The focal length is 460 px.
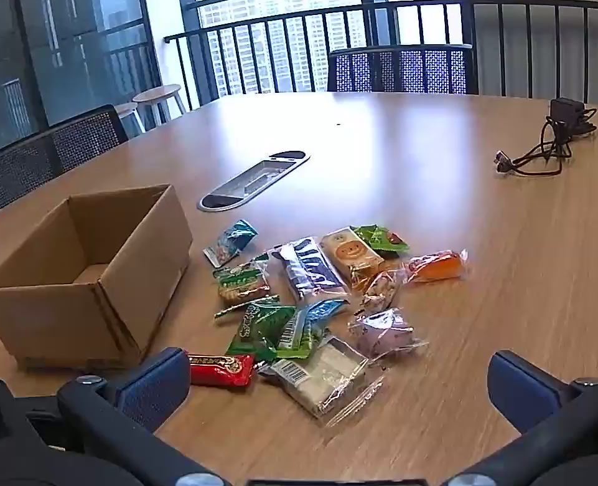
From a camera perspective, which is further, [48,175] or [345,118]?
[48,175]

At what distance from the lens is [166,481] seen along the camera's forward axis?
0.193ft

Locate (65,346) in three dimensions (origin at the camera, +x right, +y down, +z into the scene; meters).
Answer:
(-0.216, 0.094, 0.382)

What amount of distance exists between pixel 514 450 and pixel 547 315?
1.168ft

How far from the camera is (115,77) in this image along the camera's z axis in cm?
246.5

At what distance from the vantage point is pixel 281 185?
0.726 metres

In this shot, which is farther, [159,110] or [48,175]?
[159,110]

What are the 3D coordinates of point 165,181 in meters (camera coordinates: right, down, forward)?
(-0.251, -0.114, 0.840)

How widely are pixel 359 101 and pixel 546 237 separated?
2.482 ft

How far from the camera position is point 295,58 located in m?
2.230

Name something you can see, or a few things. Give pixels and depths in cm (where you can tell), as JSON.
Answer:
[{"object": "cable port", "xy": [256, 181]}, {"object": "red bar", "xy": [222, 368], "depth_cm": 36.4}, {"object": "clear white packet", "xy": [325, 377]}]

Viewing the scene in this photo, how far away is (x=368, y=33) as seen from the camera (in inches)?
78.17

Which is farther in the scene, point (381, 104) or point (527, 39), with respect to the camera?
point (527, 39)

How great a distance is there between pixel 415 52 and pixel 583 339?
1.146 metres

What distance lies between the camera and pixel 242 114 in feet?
3.969

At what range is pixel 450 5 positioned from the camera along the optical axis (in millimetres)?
1679

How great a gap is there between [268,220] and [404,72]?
35.62 inches

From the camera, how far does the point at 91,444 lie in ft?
0.233
